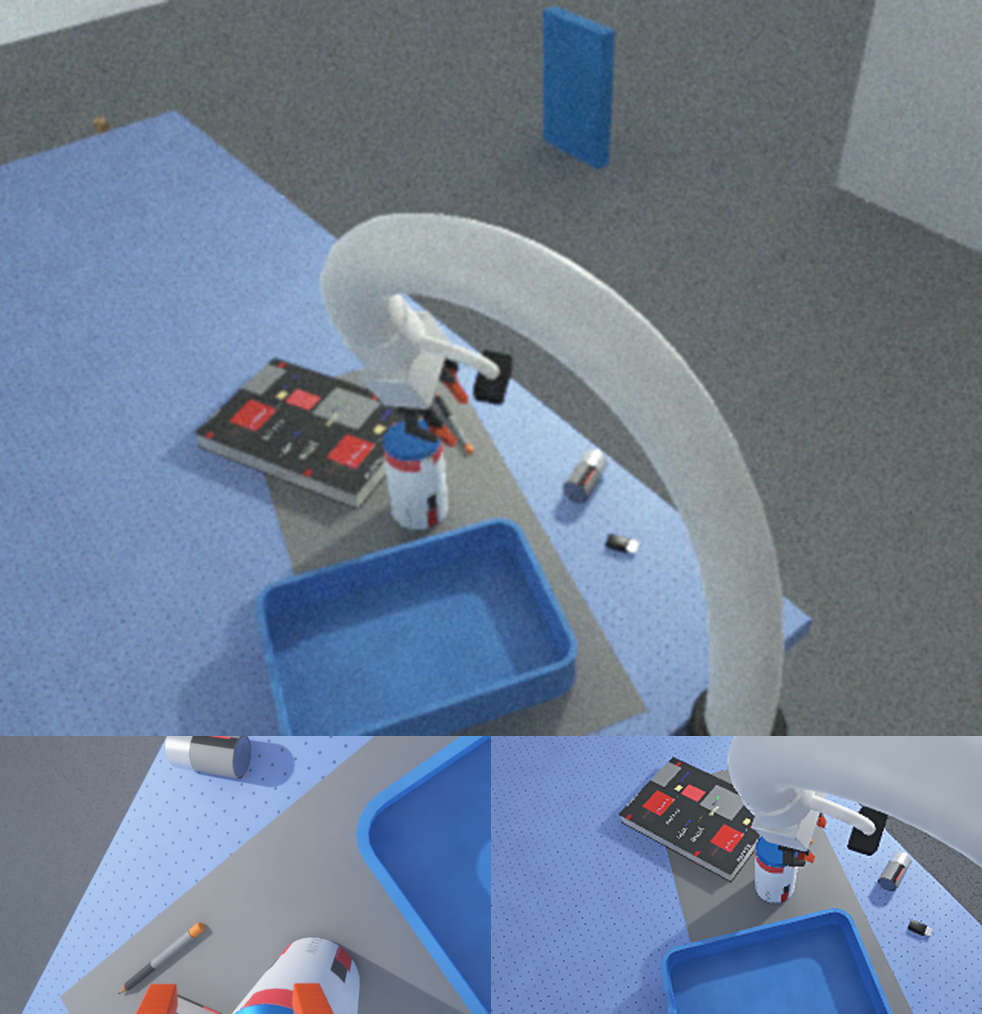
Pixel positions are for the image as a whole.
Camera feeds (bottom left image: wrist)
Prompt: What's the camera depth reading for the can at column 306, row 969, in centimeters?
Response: Approx. 19.2 centimetres.

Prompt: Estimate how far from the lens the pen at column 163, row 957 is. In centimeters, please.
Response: Approx. 30.6 centimetres.

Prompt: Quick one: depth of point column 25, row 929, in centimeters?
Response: Approx. 182.8 centimetres.

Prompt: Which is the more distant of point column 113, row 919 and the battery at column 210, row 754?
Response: Point column 113, row 919.

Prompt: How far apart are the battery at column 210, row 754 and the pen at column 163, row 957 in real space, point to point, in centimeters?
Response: Approx. 18.8 centimetres.

